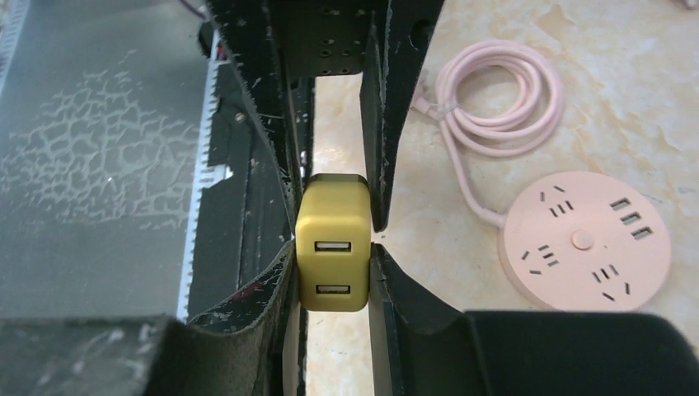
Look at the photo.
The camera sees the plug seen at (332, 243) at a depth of 12 centimeters.
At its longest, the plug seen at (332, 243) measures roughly 5 centimeters.
